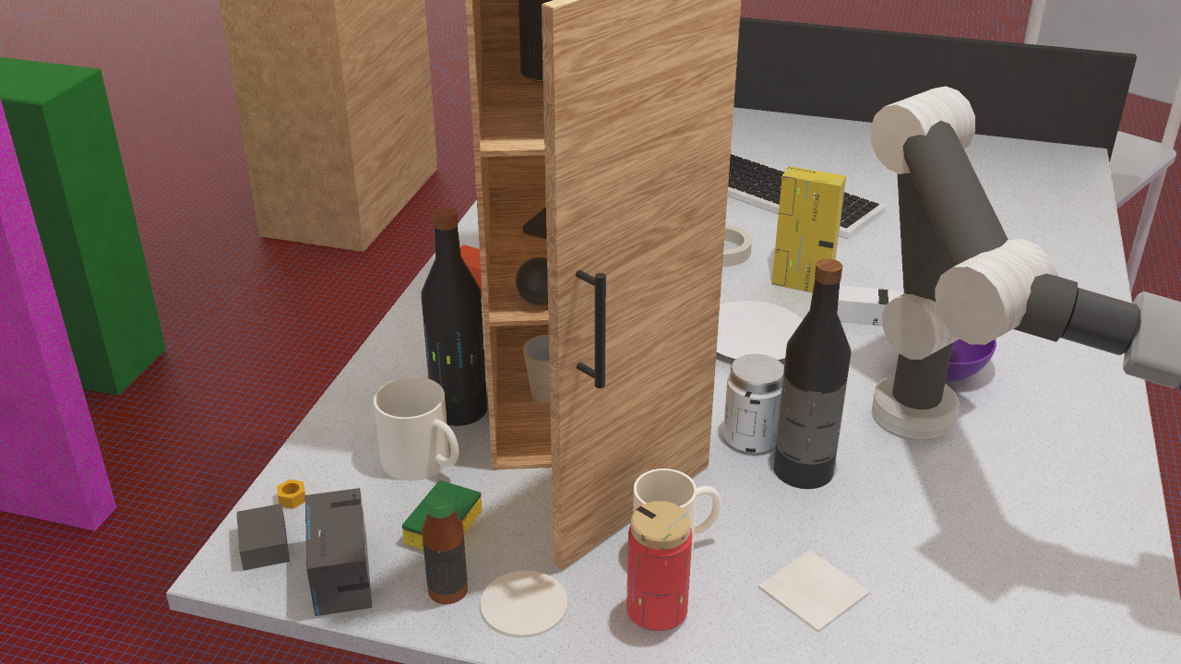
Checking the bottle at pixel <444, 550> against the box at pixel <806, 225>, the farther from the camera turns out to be the box.
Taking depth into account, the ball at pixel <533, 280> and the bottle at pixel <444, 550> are 0.33m apart.
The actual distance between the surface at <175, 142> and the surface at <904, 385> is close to 3.10m.
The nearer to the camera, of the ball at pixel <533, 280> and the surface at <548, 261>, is the surface at <548, 261>.
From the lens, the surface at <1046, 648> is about 1.30m away.
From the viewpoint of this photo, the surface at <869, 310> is 1.81m away.
